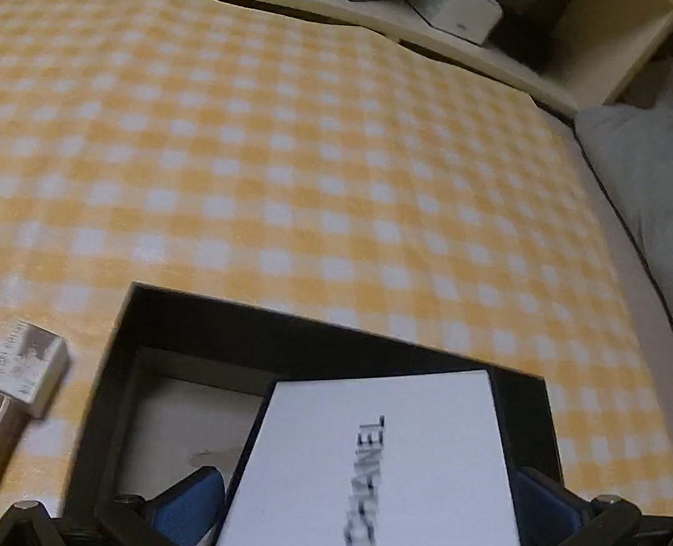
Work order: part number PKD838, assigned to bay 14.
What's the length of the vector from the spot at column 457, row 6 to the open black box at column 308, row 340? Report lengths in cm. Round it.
58 cm
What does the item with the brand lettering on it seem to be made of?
It seems to be made of cardboard.
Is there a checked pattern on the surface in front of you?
Yes, the surface has a checked pattern.
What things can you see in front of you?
I can see a white box marked CHANEL, an open black box, a small printed box, a yellow and white checked cloth, part of a shelf and some grey fabric.
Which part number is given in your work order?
The part number is PKD838.
